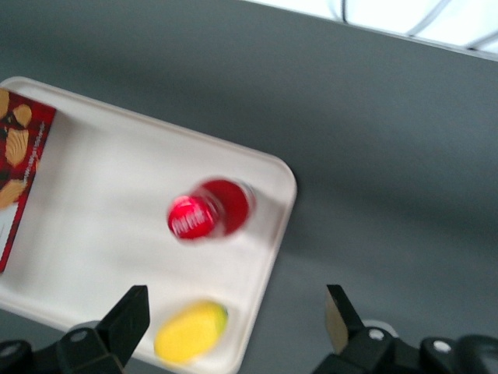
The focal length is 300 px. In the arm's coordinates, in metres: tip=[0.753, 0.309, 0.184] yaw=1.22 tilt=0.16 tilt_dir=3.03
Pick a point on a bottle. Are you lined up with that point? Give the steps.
Bottle: pixel (219, 206)
Spot straight below the gripper: (252, 237)
Error right in the picture ≈ -0.012 m
Error up in the picture ≈ 0.041 m
Picture right, in the arm's axes = (cos(yaw), sin(yaw)) = (cos(1.22), sin(1.22)) = (0.344, 0.939)
Picture up, in the arm's axes = (-sin(yaw), cos(yaw)) = (-0.939, 0.344)
Move = error right * picture right + error up * picture up = -0.012 * (0.344, 0.939) + 0.041 * (-0.939, 0.344) = (-0.043, 0.003) m
Target = tip + move = (0.753, 0.309) + (-0.043, 0.003) = (0.710, 0.312) m
Length of the move = sqrt((-0.043)^2 + 0.003^2) = 0.043 m
Lined up (within 0.02 m)? 0.043 >= 0.02, so no
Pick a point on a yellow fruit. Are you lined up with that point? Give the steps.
Yellow fruit: pixel (194, 330)
Spot straight below the gripper: (252, 237)
Error right in the picture ≈ -0.059 m
Error up in the picture ≈ -0.090 m
Picture right, in the arm's axes = (cos(yaw), sin(yaw)) = (cos(1.22), sin(1.22)) = (0.344, 0.939)
Picture up, in the arm's axes = (-sin(yaw), cos(yaw)) = (-0.939, 0.344)
Move = error right * picture right + error up * picture up = -0.059 * (0.344, 0.939) + (-0.090) * (-0.939, 0.344) = (0.064, -0.086) m
Target = tip + move = (0.753, 0.309) + (0.064, -0.086) = (0.817, 0.223) m
Length of the move = sqrt(0.064^2 + (-0.086)^2) = 0.107 m
Lined up (within 0.02 m)? 0.107 >= 0.02, so no
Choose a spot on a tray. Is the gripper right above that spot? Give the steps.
Tray: pixel (94, 238)
Spot straight below the gripper: (252, 237)
Error right in the picture ≈ -0.191 m
Error up in the picture ≈ 0.001 m
Picture right, in the arm's axes = (cos(yaw), sin(yaw)) = (cos(1.22), sin(1.22)) = (0.344, 0.939)
Picture up, in the arm's axes = (-sin(yaw), cos(yaw)) = (-0.939, 0.344)
Move = error right * picture right + error up * picture up = -0.191 * (0.344, 0.939) + 0.001 * (-0.939, 0.344) = (-0.067, -0.179) m
Target = tip + move = (0.753, 0.309) + (-0.067, -0.179) = (0.686, 0.130) m
Length of the move = sqrt((-0.067)^2 + (-0.179)^2) = 0.191 m
Lined up (within 0.02 m)? 0.191 >= 0.02, so no
